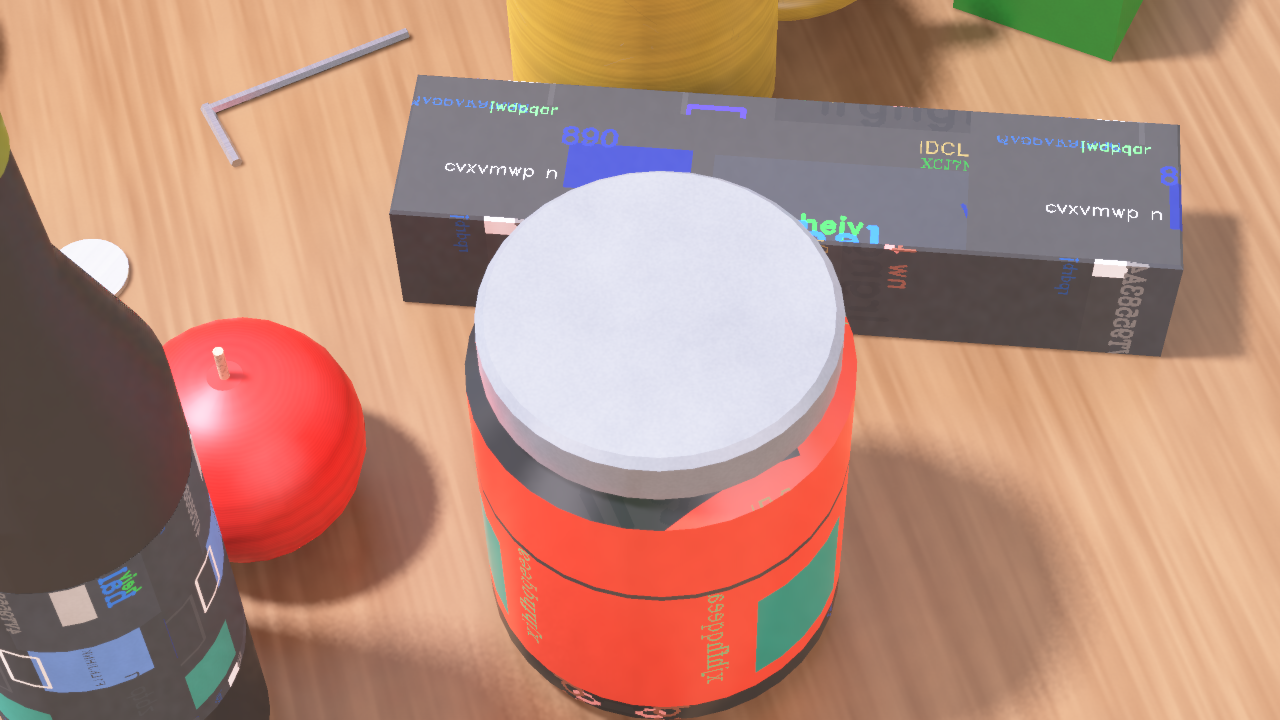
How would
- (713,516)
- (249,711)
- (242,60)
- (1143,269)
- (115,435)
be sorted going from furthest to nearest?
1. (242,60)
2. (1143,269)
3. (249,711)
4. (713,516)
5. (115,435)

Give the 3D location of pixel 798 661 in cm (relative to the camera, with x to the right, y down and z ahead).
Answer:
(3.8, 7.3, 60.5)

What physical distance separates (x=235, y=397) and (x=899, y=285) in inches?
6.88

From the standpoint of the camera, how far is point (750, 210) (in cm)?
55.1

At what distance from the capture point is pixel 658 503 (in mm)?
527

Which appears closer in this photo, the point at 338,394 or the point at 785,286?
the point at 785,286

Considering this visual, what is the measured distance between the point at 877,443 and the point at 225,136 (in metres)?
0.207

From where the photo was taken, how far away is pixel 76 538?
48.5 centimetres

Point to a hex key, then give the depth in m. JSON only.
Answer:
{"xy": [284, 82], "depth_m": 0.723}

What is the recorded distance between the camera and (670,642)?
568 millimetres

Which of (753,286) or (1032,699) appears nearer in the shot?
(753,286)

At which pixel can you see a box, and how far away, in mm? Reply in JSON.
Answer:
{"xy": [854, 178], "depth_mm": 650}

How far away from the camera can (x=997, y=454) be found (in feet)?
2.125

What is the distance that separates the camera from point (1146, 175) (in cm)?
64.9

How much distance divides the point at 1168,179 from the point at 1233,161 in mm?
62

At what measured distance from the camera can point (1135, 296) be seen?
2.110 ft

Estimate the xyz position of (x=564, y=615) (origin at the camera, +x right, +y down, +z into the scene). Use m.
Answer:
(-0.017, 0.058, 0.571)

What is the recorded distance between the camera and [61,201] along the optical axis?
0.702 metres

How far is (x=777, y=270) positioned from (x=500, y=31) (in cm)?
22.1
